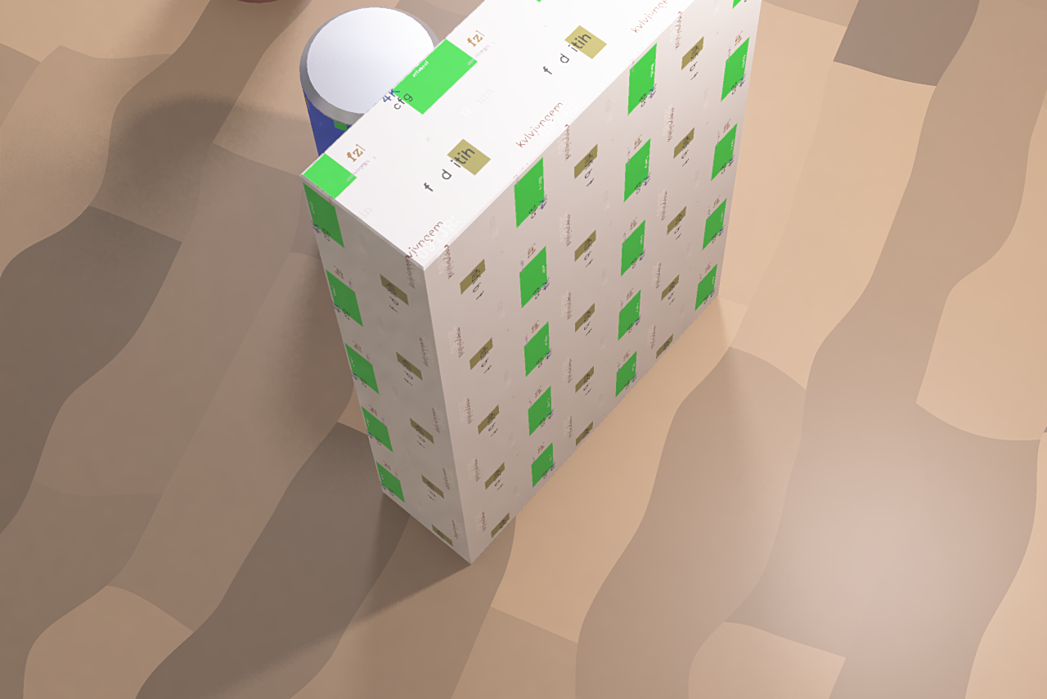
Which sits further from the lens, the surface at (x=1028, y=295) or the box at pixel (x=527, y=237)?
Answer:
The surface at (x=1028, y=295) is the farther one.
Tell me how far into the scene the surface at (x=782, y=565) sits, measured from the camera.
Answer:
It's about 32.9 in away.
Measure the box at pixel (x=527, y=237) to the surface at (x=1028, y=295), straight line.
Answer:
I'd say 13.9 in.
